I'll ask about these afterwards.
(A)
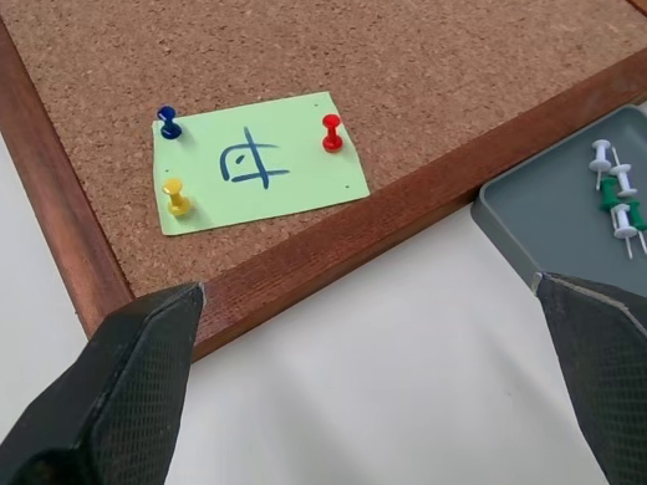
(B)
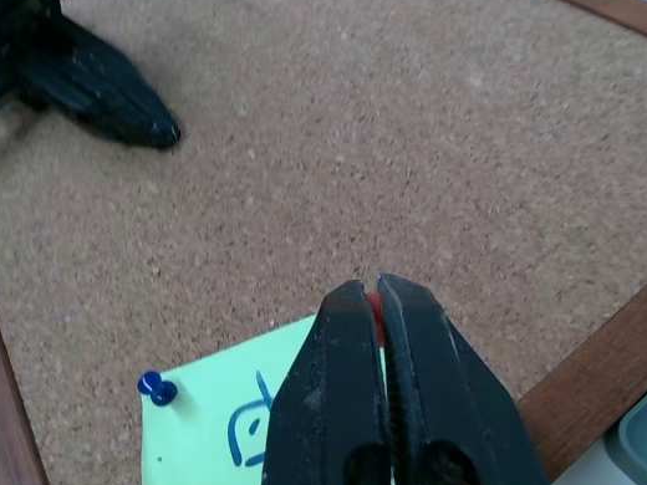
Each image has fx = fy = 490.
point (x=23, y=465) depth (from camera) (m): 0.14
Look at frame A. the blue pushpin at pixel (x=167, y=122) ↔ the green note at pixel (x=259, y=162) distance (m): 0.04
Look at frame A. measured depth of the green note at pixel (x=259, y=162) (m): 0.19
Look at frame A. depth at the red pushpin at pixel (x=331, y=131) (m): 0.18
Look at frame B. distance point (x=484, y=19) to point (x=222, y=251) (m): 0.15
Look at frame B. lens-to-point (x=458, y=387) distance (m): 0.07
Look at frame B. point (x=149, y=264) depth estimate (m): 0.17
